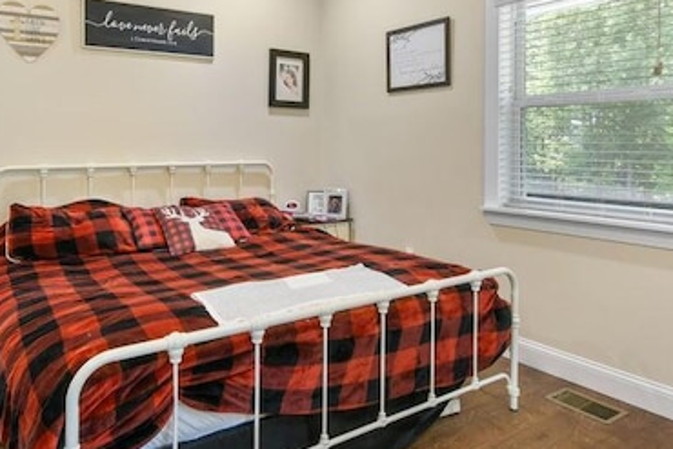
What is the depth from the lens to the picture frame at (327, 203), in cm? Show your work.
Opposite edges: (306, 204), (348, 204)
Actual size across the line of sight ≈ 31.5 cm
Size in the image = 348 − 306 = 42 px
Focal length ≈ 580 px
Depth = focal length × actual size / size in the image = 580 × 31.5 / 42 = 435.0 cm
